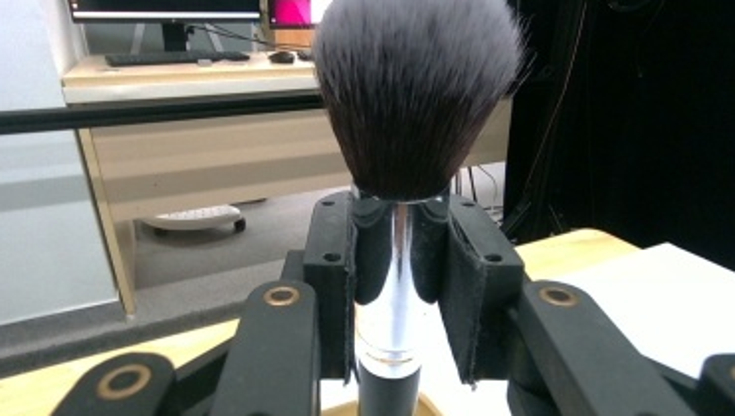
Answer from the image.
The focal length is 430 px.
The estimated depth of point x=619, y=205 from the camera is 148.6 cm.
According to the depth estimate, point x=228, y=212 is 180.1 cm from the camera.
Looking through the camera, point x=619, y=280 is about 48.2 cm away.
